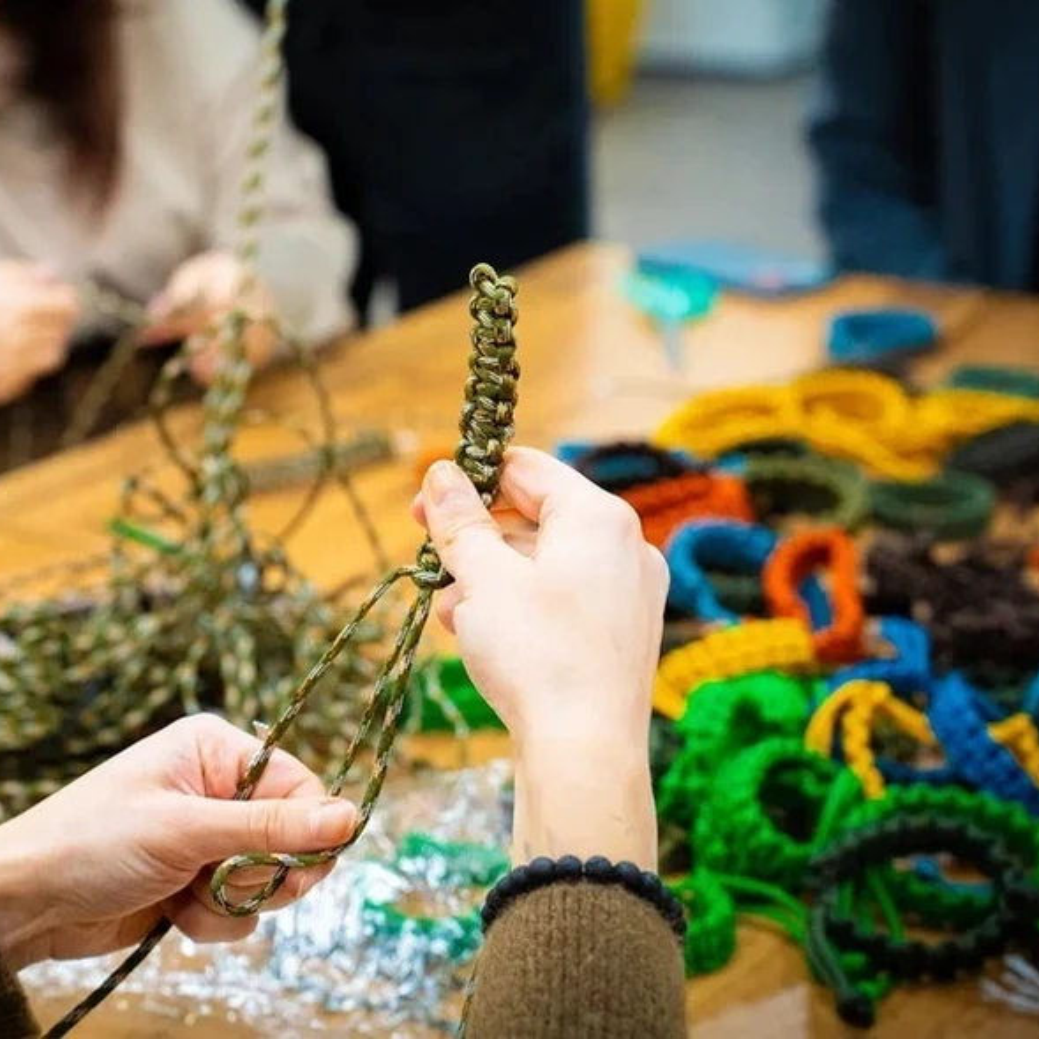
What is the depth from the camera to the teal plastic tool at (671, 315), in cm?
144.1
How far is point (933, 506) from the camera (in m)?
1.09
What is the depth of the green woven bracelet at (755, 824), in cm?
77.6
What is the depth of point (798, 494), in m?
1.11
